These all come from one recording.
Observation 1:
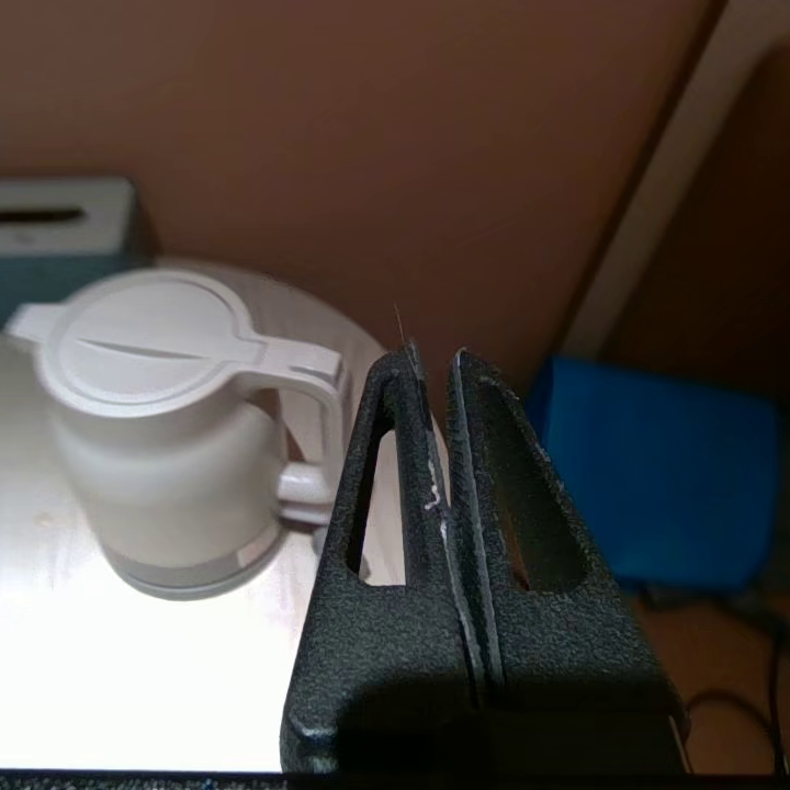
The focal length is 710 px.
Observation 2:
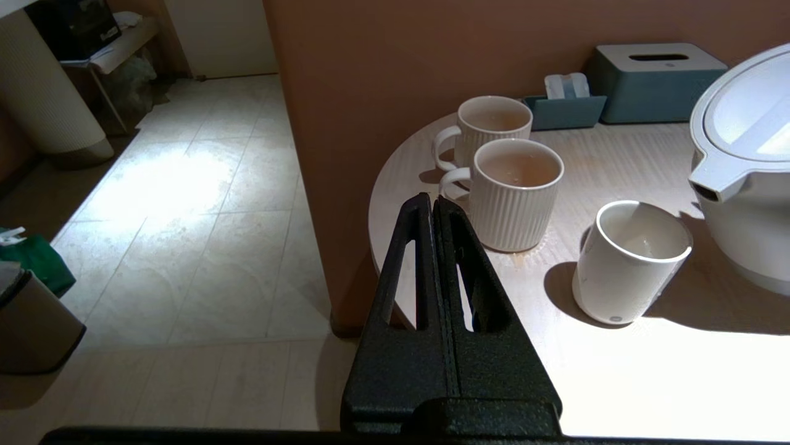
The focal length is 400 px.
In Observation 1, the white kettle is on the left.
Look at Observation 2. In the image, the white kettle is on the right.
